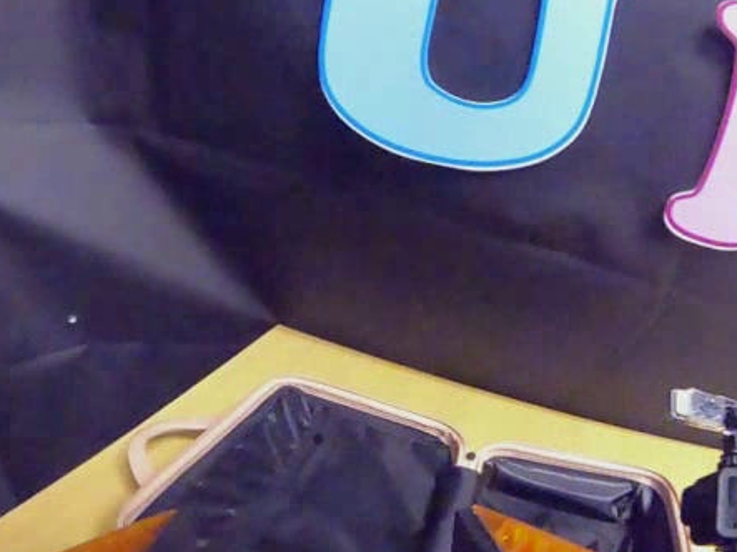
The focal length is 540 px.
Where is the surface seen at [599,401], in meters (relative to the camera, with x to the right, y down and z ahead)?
(0.312, 0.189, 0.648)

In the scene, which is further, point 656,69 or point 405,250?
point 405,250

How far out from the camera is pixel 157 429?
19.63 inches

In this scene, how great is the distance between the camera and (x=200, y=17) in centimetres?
52.8

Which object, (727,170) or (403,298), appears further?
(403,298)

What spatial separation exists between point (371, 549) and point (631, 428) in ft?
1.55

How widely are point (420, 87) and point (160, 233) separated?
0.40 m

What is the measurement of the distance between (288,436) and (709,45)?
61.6 centimetres

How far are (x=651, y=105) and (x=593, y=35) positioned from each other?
9.7 centimetres

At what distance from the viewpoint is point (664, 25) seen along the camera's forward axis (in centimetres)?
41.5

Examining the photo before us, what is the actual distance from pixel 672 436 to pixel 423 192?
1.733 ft

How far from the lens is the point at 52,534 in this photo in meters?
0.35

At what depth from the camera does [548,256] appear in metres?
0.56

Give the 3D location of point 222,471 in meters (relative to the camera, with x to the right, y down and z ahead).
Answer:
(-0.124, 0.193, 0.419)

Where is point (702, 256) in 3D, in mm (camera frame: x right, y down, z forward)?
(370, -23, 505)

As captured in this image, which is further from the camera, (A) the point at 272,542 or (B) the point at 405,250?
(B) the point at 405,250

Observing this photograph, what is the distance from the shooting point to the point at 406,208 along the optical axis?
0.58m

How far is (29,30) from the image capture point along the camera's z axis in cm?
50.7

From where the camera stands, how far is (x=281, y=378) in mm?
565

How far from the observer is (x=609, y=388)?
2.077 feet

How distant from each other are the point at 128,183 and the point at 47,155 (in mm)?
121
